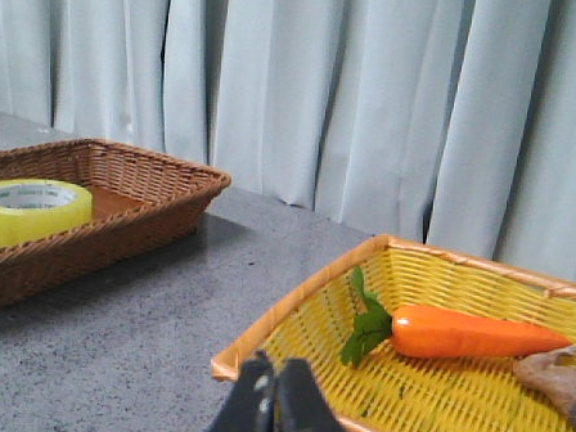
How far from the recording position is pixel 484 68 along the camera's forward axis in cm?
65.2

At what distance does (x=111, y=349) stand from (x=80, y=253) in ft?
0.35

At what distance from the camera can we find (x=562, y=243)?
2.198ft

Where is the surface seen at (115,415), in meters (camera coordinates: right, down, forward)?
(-0.112, 0.130, 0.405)

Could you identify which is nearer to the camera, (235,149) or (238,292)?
(238,292)

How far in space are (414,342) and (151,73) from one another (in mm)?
616

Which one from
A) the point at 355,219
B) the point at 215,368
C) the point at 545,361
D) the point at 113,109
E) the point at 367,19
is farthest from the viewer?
the point at 113,109

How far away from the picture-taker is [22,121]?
1118 millimetres

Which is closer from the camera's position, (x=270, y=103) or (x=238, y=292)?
(x=238, y=292)

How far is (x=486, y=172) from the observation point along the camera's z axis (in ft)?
2.24

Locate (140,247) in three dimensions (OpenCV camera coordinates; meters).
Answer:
(-0.147, 0.031, 0.624)

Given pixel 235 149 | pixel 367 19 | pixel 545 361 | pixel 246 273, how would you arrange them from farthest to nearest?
pixel 235 149
pixel 367 19
pixel 246 273
pixel 545 361

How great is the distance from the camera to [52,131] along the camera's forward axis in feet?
3.51

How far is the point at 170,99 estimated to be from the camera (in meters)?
0.92

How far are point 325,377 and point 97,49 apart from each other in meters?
0.74

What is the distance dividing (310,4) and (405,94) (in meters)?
0.17

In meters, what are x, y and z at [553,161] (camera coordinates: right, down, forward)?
(0.277, -0.057, 0.669)

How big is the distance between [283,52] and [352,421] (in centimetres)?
56.4

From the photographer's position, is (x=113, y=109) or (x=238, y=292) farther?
(x=113, y=109)

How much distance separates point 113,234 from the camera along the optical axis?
1.855ft

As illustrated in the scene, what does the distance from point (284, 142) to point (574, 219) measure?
0.36m

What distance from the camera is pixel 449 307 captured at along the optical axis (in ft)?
1.80

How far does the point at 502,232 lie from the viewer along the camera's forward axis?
714mm
